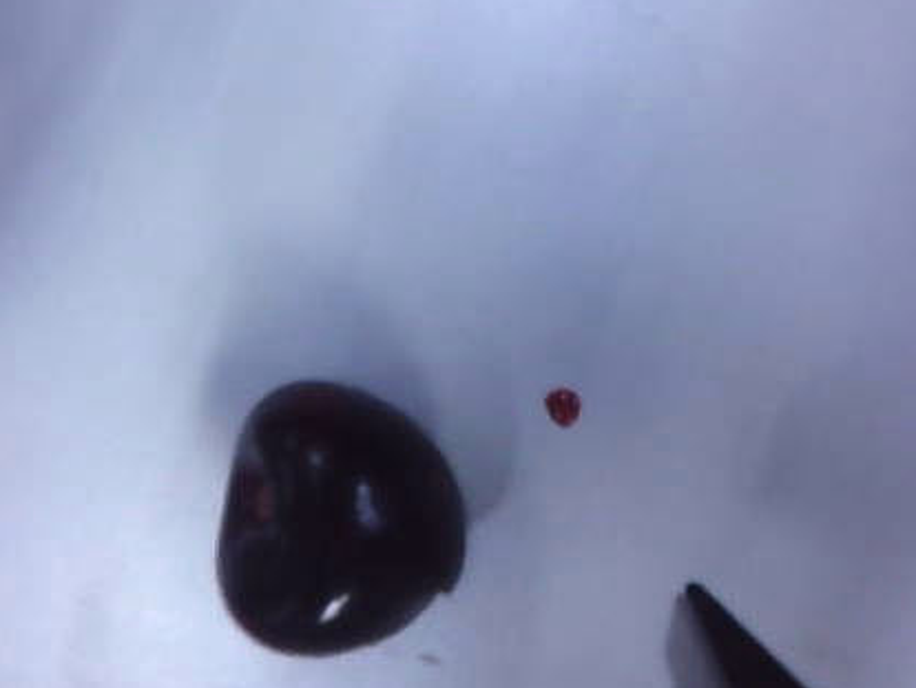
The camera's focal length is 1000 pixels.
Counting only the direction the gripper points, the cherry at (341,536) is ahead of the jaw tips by 0.013 m.
